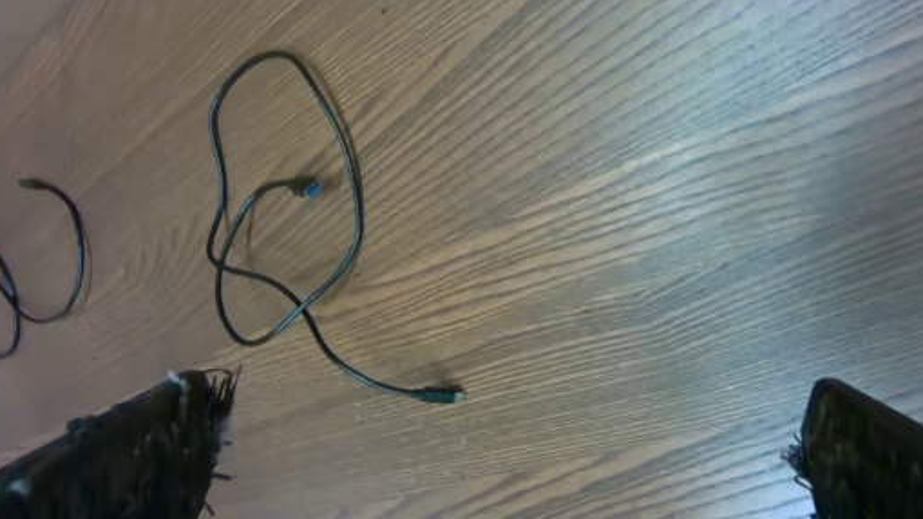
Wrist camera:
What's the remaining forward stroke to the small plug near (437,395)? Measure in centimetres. Something like 25.4 cm.
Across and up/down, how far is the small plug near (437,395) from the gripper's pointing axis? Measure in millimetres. Go 63 mm left and 241 mm down.
